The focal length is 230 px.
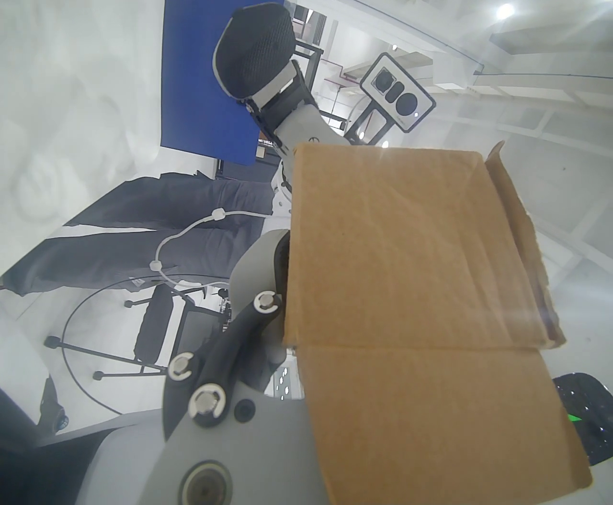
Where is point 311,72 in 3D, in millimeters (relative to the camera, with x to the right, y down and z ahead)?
(92, -1236, 1533)

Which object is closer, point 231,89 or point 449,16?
point 231,89

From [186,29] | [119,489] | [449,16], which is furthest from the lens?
[449,16]

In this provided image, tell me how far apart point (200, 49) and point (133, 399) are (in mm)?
2482

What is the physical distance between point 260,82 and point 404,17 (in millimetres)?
6554

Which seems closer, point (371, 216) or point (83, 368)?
point (371, 216)

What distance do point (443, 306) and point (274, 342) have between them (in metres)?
0.057

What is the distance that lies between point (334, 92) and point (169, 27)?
25.343 ft

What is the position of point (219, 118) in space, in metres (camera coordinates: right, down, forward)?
(-0.175, -0.299, 0.504)

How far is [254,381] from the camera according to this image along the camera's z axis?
7.3cm

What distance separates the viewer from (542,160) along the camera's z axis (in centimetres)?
407.4

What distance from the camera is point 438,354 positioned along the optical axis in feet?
0.209

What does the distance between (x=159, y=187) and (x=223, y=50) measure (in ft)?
2.750

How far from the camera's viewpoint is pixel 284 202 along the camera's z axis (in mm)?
324

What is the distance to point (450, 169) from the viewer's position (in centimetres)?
9.8

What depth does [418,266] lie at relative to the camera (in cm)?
7.8

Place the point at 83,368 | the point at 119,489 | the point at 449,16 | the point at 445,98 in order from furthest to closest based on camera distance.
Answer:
the point at 445,98, the point at 449,16, the point at 83,368, the point at 119,489

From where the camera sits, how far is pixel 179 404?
63mm

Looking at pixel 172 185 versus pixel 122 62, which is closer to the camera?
pixel 122 62

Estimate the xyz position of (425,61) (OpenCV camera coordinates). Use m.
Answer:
(3.099, -4.624, 5.243)

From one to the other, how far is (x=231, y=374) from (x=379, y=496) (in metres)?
0.046

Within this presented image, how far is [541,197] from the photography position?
4.048m

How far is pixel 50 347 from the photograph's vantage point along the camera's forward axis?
0.974m
